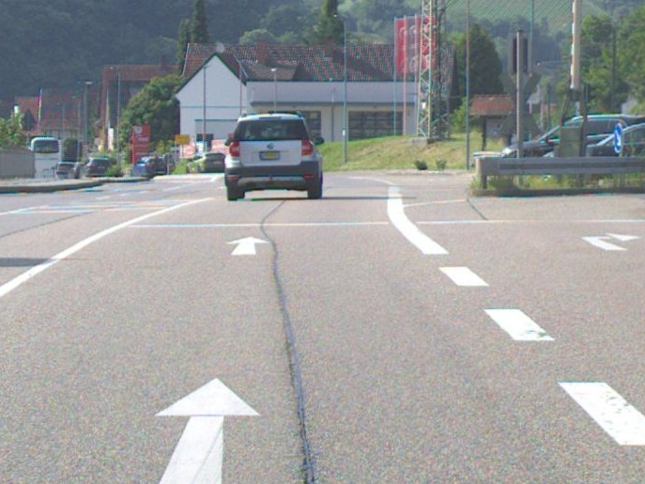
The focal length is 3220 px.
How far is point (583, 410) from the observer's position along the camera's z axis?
15278mm

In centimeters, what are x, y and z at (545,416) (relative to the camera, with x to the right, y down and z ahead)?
(103, 80, 1491)

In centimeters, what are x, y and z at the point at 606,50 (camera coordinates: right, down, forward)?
(545, -367, 6188)

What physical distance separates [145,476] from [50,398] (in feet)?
10.7

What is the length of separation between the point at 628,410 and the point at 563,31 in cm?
4629

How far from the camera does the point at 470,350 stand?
61.4ft

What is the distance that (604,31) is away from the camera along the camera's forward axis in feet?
203

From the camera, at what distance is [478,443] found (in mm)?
13933

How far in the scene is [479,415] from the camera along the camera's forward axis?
49.0ft

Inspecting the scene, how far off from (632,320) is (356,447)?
296 inches

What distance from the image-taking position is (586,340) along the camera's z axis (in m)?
19.3

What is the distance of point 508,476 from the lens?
1268 centimetres

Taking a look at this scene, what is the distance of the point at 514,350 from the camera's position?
1874 centimetres

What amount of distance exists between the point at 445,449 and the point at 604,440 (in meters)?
0.76

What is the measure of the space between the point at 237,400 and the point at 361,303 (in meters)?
7.59

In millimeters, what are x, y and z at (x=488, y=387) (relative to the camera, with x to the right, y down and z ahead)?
(848, 738, 16469)

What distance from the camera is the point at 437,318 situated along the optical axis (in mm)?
21317
